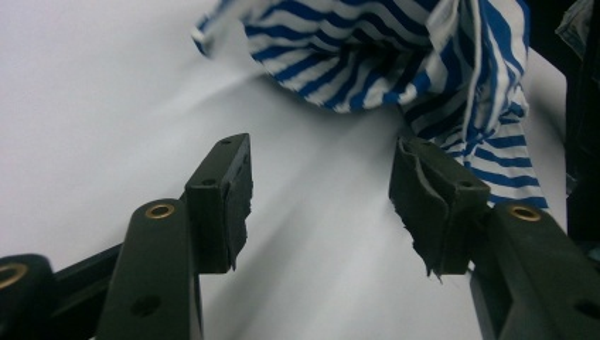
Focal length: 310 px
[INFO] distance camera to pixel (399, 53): 8.0 inches
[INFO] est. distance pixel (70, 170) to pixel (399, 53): 7.7 inches
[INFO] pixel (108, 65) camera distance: 6.4 inches
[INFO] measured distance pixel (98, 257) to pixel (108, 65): 5.3 inches
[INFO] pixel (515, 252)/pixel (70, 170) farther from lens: Pixel (70, 170)
